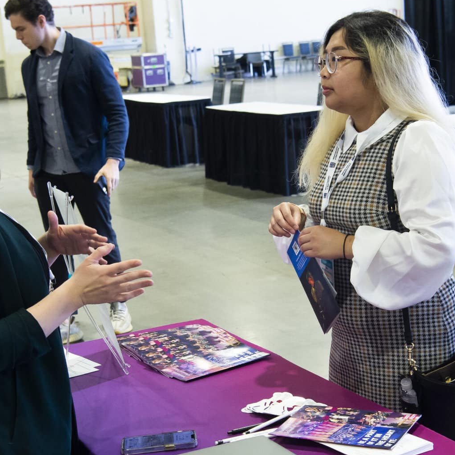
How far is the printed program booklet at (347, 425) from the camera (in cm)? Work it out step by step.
Edges: (274, 434), (419, 415)
Actual span ≈ 27.6 cm
Span in pixels = √((419 - 274)² + (434 - 415)²) = 146 px
Focal length ≈ 880 px
Distance from the camera = focal length · actual span / span in pixels = 880 · 27.6 / 146 = 166.4 cm
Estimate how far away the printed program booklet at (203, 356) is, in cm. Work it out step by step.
Edges: (118, 340), (268, 354)
Actual span ≈ 38.6 cm
Span in pixels = √((268 - 118)² + (354 - 340)²) = 151 px
Distance from the camera = focal length · actual span / span in pixels = 880 · 38.6 / 151 = 225.0 cm
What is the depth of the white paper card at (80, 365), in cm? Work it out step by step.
Edges: (64, 350), (100, 365)
Actual span ≈ 9.8 cm
Span in pixels = √((100 - 64)² + (365 - 350)²) = 39 px
Distance from the camera = focal length · actual span / span in pixels = 880 · 9.8 / 39 = 221.1 cm
